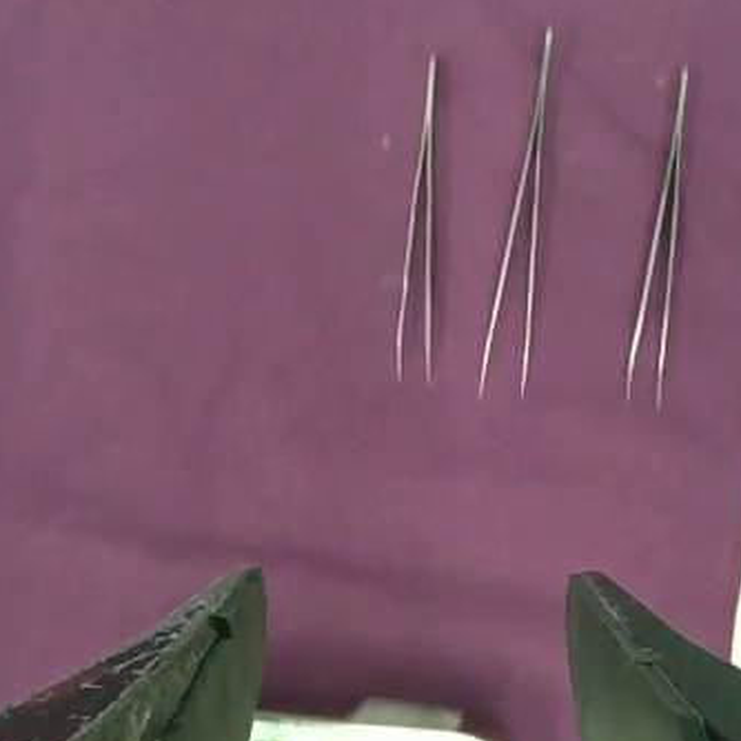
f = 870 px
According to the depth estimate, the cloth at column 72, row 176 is 34cm from the camera.
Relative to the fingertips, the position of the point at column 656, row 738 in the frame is lower.
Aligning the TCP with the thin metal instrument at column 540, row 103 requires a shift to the right.
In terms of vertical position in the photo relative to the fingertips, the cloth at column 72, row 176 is further up.
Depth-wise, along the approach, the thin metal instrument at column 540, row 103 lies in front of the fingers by 22cm.
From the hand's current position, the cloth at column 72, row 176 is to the left.
